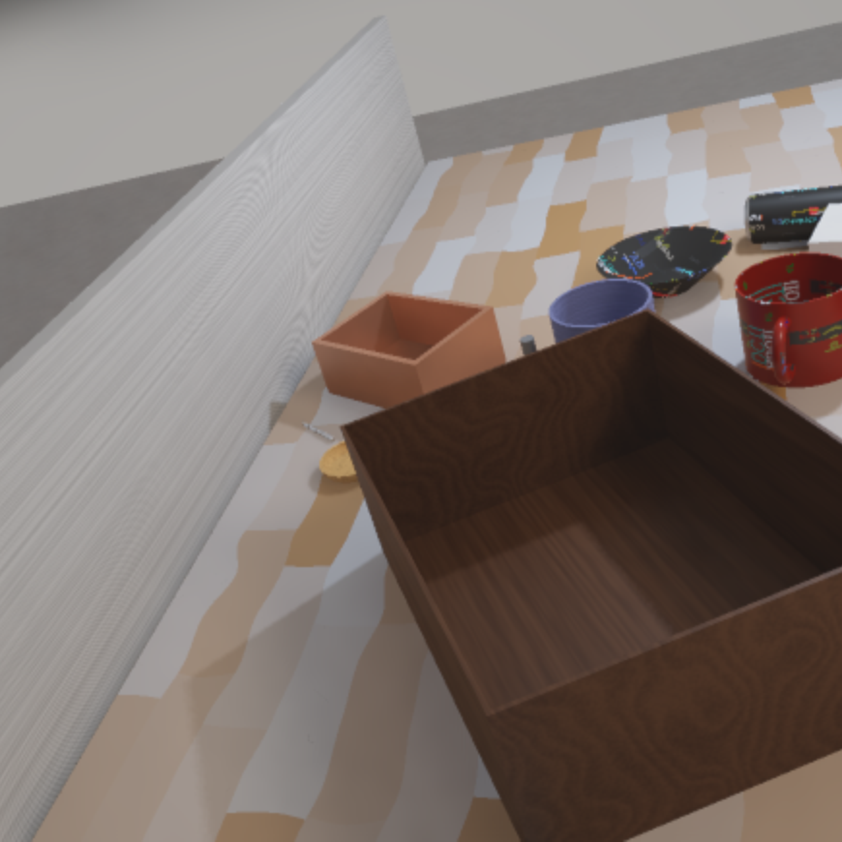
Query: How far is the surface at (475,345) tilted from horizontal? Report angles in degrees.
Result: 90
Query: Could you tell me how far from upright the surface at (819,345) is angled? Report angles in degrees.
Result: 1
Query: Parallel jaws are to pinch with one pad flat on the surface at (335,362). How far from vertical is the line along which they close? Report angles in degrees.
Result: 90
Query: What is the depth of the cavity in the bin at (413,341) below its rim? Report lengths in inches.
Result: 2
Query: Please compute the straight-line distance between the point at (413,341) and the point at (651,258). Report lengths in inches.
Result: 11
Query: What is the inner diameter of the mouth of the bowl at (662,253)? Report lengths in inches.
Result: 5
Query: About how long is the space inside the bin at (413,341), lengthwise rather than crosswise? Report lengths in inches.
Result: 5
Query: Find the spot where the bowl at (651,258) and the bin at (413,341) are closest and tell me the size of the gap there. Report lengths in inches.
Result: 5
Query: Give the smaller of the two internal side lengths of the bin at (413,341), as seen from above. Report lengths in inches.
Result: 4
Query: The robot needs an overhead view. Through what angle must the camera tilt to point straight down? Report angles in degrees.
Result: 60
